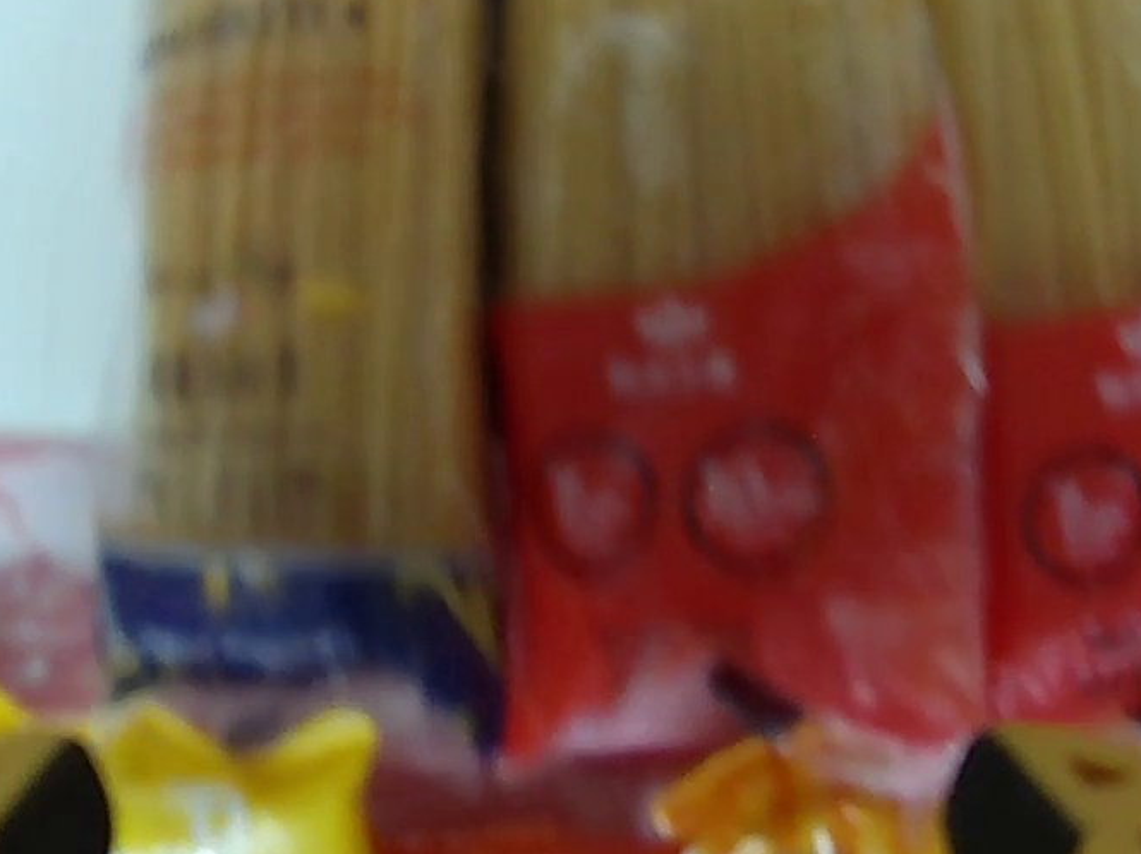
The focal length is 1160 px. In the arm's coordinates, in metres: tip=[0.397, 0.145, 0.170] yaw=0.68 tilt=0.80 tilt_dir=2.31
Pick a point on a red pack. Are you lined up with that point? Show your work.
Red pack: at (719, 112)
Spot straight below the gripper: (581, 739)
Gap right in the picture ≈ 0.024 m
Gap up in the picture ≈ 0.093 m
Picture right, in the arm's axes = (cos(yaw), sin(yaw)) = (cos(0.68), sin(0.68)) = (0.778, 0.629)
Picture up, in the arm's axes = (-sin(yaw), cos(yaw)) = (-0.629, 0.778)
Move = gap right × picture right + gap up × picture up = 0.024 × (0.778, 0.629) + 0.093 × (-0.629, 0.778) = (-0.040, 0.087) m
Goal = tip + move = (0.397, 0.145) + (-0.040, 0.087) = (0.357, 0.232) m
Distance to move = √((-0.040)² + 0.087²) = 0.096 m
Lined up (within 0.02 m)? 0.096 ≥ 0.02, so no
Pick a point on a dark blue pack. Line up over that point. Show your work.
Dark blue pack: at (309, 112)
Spot straight below the gripper: (581, 739)
Gap right in the picture ≈ -0.040 m
Gap up in the picture ≈ 0.097 m
Picture right, in the arm's axes = (cos(yaw), sin(yaw)) = (cos(0.68), sin(0.68)) = (0.778, 0.629)
Picture up, in the arm's axes = (-sin(yaw), cos(yaw)) = (-0.629, 0.778)
Move = gap right × picture right + gap up × picture up = -0.040 × (0.778, 0.629) + 0.097 × (-0.629, 0.778) = (-0.092, 0.050) m
Goal = tip + move = (0.397, 0.145) + (-0.092, 0.050) = (0.305, 0.195) m
Distance to move = √((-0.092)² + 0.050²) = 0.105 m
Lined up already (within 0.02 m)? 0.105 ≥ 0.02, so no
